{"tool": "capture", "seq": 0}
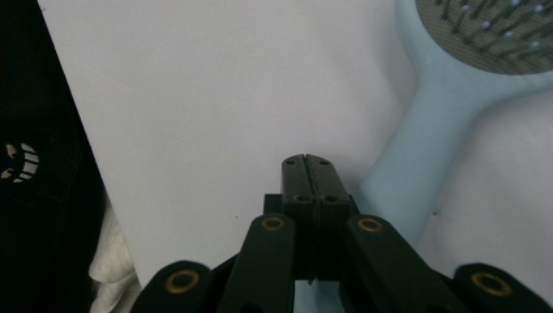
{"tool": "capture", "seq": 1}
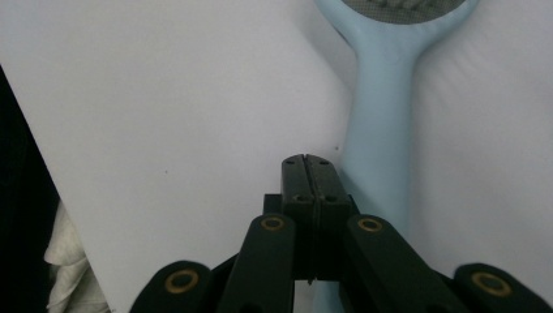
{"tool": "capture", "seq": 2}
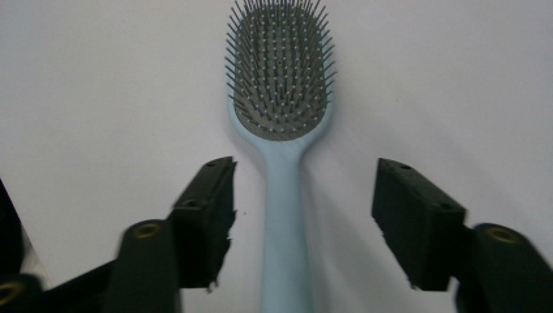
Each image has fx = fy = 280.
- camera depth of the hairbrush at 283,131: 0.179 metres
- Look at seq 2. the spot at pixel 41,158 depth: 0.201 metres
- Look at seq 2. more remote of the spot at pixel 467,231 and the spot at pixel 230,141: the spot at pixel 230,141
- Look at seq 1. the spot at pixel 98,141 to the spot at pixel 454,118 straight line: 0.164 metres
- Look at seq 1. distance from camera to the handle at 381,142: 0.090 metres
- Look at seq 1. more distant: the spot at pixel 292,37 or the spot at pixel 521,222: the spot at pixel 292,37
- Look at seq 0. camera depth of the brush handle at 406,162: 0.102 metres
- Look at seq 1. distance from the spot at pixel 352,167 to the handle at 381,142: 0.012 metres
